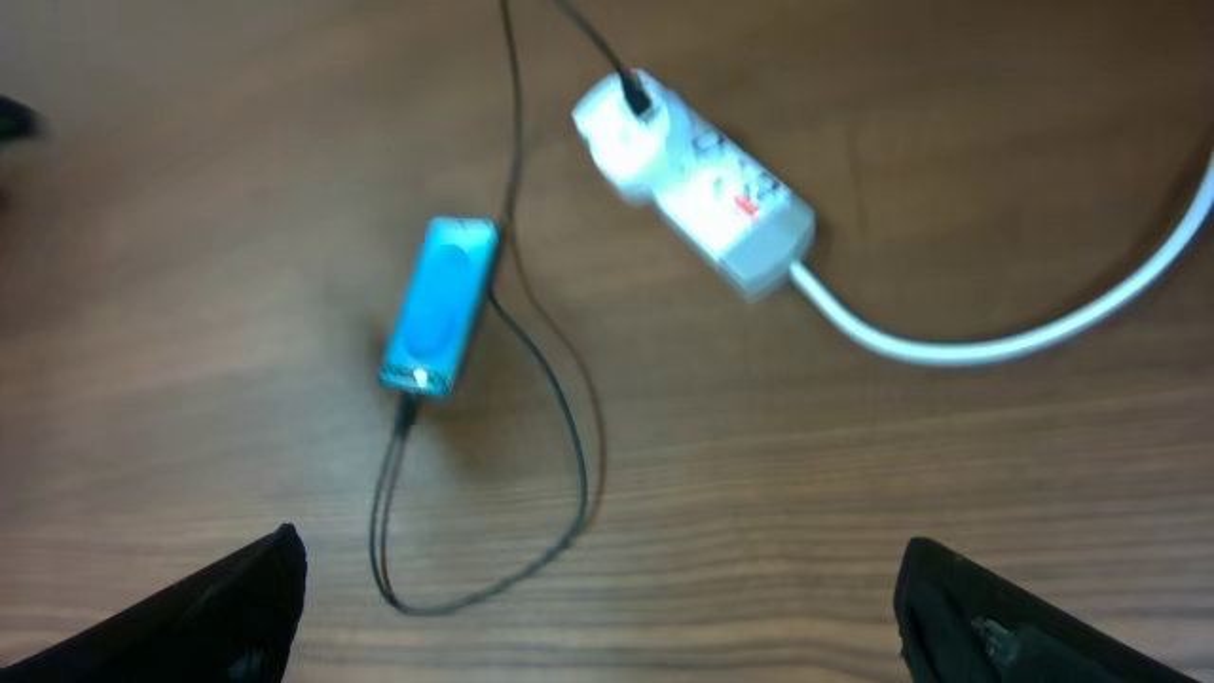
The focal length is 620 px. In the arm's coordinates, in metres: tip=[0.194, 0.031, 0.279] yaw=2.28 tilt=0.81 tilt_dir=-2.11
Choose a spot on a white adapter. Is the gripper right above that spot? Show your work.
White adapter: at (668, 160)
Spot straight below the gripper: (762, 554)
Gap right in the picture ≈ -0.039 m
Gap up in the picture ≈ 0.254 m
Picture right, in the arm's axes = (cos(yaw), sin(yaw)) = (cos(2.28), sin(2.28)) = (-0.651, 0.759)
Picture up, in the arm's axes = (-sin(yaw), cos(yaw)) = (-0.759, -0.651)
Move = gap right * picture right + gap up * picture up = -0.039 * (-0.651, 0.759) + 0.254 * (-0.759, -0.651) = (-0.167, -0.195) m
Target = tip + move = (0.194, 0.031) + (-0.167, -0.195) = (0.027, -0.164) m
Distance to move = sqrt((-0.167)^2 + (-0.195)^2) = 0.257 m
Lined up (within 0.02 m)? 0.257 >= 0.02, so no
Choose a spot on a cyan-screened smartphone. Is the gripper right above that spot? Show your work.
Cyan-screened smartphone: at (444, 296)
Spot straight below the gripper: (762, 554)
Gap right in the picture ≈ -0.231 m
Gap up in the picture ≈ 0.192 m
Picture right, in the arm's axes = (cos(yaw), sin(yaw)) = (cos(2.28), sin(2.28)) = (-0.651, 0.759)
Picture up, in the arm's axes = (-sin(yaw), cos(yaw)) = (-0.759, -0.651)
Move = gap right * picture right + gap up * picture up = -0.231 * (-0.651, 0.759) + 0.192 * (-0.759, -0.651) = (0.005, -0.300) m
Target = tip + move = (0.194, 0.031) + (0.005, -0.300) = (0.199, -0.269) m
Distance to move = sqrt(0.005^2 + (-0.300)^2) = 0.300 m
Lined up (within 0.02 m)? 0.300 >= 0.02, so no
